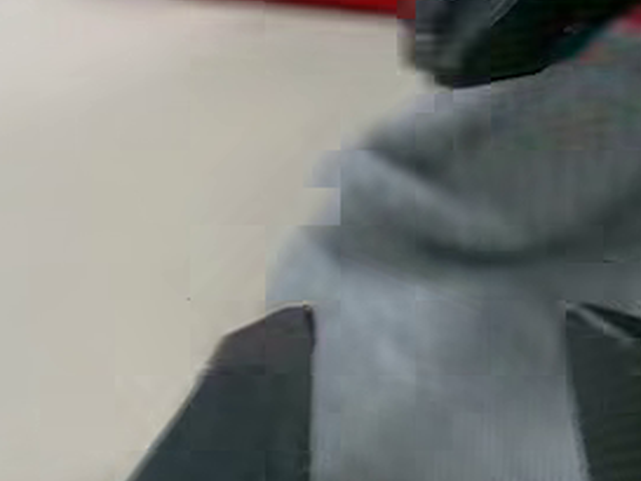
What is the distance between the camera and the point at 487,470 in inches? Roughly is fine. Approx. 5 in.
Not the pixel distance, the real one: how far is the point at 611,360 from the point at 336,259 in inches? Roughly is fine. Approx. 3 in.
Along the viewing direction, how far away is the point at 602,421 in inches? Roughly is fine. Approx. 3 in.
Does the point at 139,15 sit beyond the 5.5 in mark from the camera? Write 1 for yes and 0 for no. 1
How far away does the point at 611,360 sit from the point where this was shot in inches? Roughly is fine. Approx. 3 in.
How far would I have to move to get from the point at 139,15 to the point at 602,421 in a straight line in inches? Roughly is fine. Approx. 11 in.
